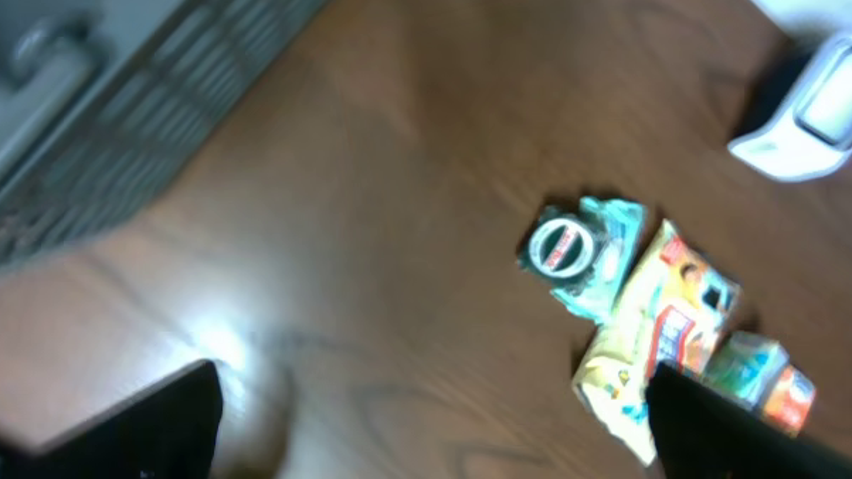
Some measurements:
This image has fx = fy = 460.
Calculate the gripper-frame translation, excluding approach, that aligns the gripper with the grey basket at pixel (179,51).
[1] 11.0 centimetres left; 5.2 centimetres up [2] 11.0 centimetres right; 5.2 centimetres down [3] 11.0 centimetres right; 5.2 centimetres up [4] 11.0 centimetres left; 5.2 centimetres down
-> 1
Could you estimate how far the teal packet at pixel (589,302) is from the fingertips of the gripper?
[1] 7.7 centimetres [2] 3.5 centimetres [3] 36.7 centimetres [4] 16.8 centimetres
-> 3
What's the approach distance from the fingertips to the grey basket?
[1] 22.0 centimetres [2] 14.4 centimetres [3] 33.6 centimetres
-> 2
